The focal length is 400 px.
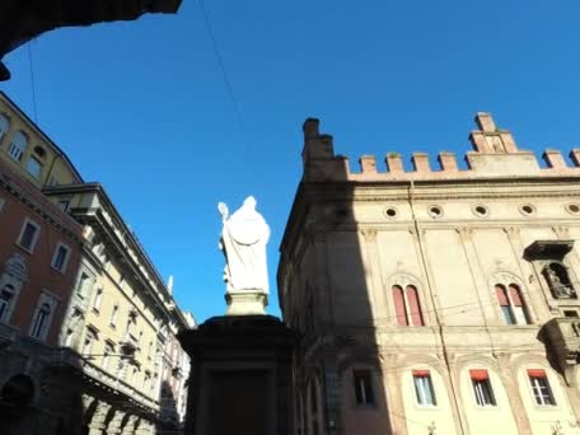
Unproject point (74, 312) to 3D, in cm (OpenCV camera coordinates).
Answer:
(-1308, 575, 2332)

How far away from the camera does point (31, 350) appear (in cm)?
1932

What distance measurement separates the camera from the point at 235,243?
29.2 feet

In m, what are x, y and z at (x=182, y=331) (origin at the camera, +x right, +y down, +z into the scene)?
(-1.87, 1.97, 6.77)

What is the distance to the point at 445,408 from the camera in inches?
637

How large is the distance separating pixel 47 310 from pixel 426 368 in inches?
771

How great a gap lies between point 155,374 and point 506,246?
31.0 meters

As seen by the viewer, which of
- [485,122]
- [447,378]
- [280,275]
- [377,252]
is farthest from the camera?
[280,275]

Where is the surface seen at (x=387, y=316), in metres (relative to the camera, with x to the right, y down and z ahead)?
(4.30, 4.40, 18.04)

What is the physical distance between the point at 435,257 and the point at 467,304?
255 centimetres

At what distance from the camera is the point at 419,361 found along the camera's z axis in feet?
56.1

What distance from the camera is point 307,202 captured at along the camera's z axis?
68.5 feet

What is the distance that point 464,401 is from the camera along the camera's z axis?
16.4m

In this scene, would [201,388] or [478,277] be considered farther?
[478,277]

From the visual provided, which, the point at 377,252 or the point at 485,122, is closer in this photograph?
the point at 377,252

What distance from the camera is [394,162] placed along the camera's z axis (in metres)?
22.7

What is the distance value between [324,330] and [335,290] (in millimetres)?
1877

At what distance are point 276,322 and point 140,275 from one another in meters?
28.4

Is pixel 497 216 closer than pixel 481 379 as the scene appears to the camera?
No

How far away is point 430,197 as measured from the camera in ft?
70.4

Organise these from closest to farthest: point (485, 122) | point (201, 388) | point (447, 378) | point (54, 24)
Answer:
point (54, 24)
point (201, 388)
point (447, 378)
point (485, 122)

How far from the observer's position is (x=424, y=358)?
676 inches

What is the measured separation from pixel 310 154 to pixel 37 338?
17.7m
